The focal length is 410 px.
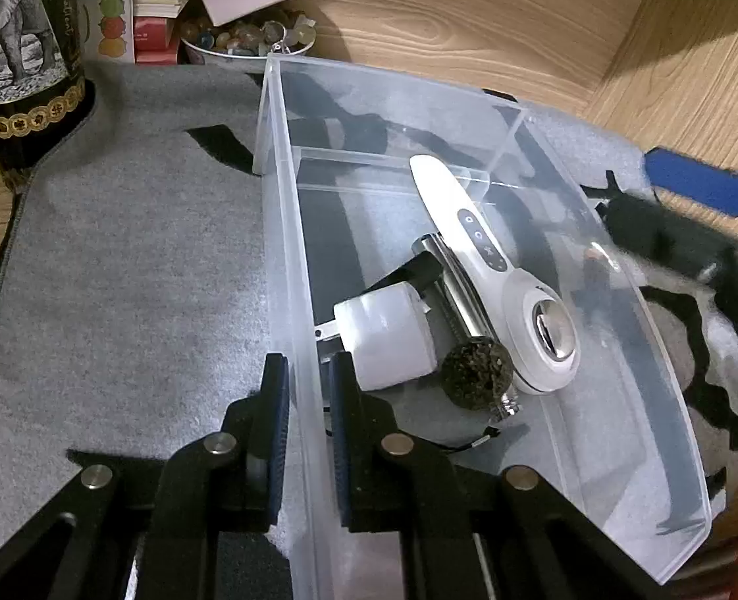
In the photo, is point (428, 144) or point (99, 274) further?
point (428, 144)

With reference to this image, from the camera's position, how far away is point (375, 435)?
0.282 ft

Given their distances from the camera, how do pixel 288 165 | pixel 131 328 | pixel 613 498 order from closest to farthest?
pixel 288 165 < pixel 131 328 < pixel 613 498

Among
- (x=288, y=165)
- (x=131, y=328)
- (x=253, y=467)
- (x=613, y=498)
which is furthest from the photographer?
(x=613, y=498)

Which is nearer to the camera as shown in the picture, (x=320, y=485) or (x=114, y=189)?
(x=320, y=485)

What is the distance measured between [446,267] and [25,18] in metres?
0.243

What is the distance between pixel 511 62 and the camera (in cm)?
39.9

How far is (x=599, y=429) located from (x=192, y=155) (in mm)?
292

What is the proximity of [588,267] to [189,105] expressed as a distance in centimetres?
26.1

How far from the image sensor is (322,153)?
0.224 metres

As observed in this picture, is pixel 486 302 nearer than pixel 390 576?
No

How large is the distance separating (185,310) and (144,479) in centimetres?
11.3

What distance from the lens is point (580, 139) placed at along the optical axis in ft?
1.270

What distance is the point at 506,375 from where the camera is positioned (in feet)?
0.566

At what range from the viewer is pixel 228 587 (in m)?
0.115

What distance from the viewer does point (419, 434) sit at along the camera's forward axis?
0.172 metres

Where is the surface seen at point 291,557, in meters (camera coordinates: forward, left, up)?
(0.125, 0.024, -0.095)

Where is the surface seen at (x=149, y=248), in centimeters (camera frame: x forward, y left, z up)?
(17.7, 10.7, 2.4)

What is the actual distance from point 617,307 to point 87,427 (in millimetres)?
240

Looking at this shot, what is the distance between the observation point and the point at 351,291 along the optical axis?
0.201 metres

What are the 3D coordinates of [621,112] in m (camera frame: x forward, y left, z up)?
(0.421, -0.348, 0.234)

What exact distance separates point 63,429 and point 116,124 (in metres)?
0.186

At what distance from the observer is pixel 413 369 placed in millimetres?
152
